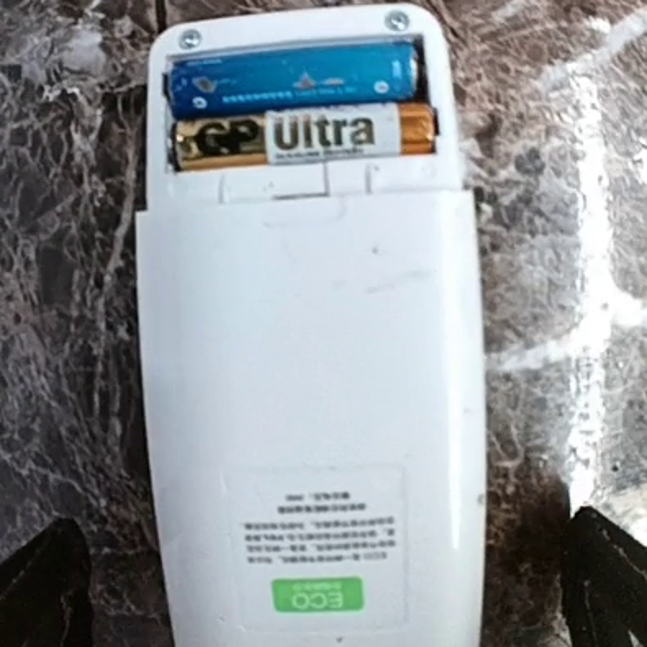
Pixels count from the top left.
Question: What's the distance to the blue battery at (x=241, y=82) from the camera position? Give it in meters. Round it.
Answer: Looks like 0.09 m.

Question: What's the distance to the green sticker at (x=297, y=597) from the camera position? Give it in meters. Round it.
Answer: Looks like 0.08 m.

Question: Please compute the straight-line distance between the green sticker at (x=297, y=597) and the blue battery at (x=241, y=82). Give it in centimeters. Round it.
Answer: They're about 9 cm apart.

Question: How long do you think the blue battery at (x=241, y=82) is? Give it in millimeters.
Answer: 43 mm, roughly.

